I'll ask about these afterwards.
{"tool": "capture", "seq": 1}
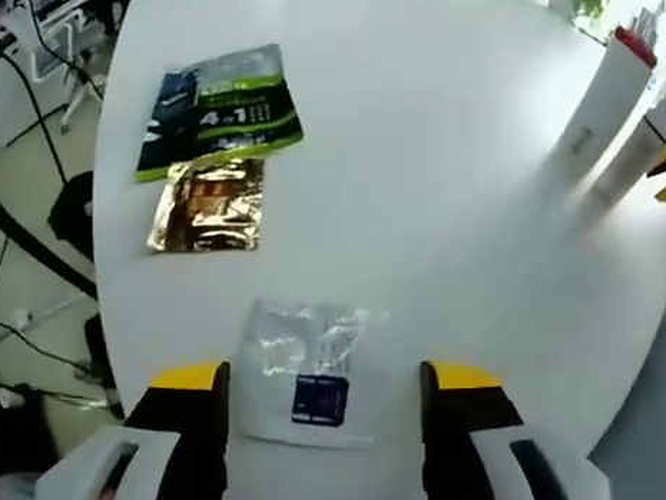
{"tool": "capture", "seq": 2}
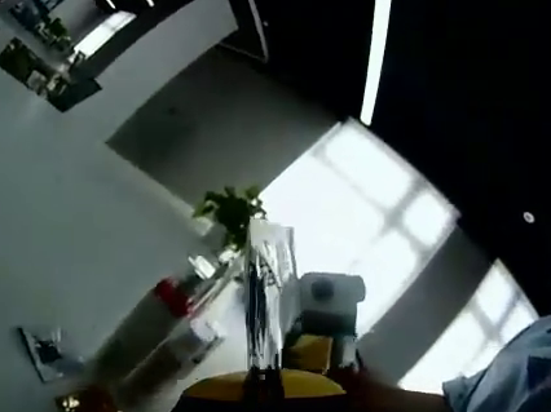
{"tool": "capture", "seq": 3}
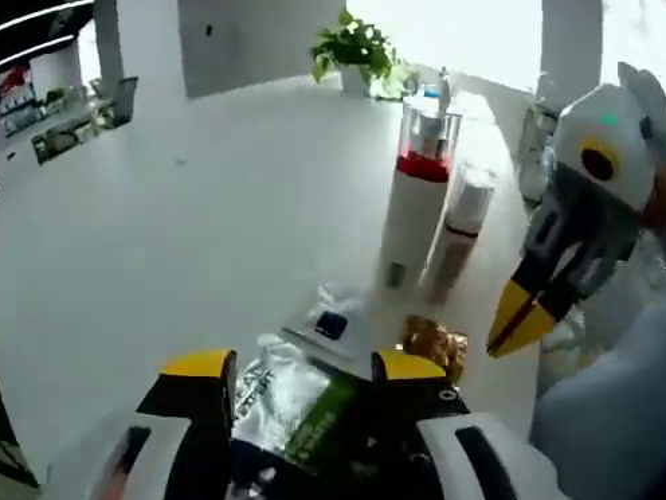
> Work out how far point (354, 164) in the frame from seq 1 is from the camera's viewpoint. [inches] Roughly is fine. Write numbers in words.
Seven inches
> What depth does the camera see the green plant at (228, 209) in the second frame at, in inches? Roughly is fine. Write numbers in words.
Fifty-two inches
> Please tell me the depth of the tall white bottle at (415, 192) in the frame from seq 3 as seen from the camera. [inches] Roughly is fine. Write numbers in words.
Seven inches
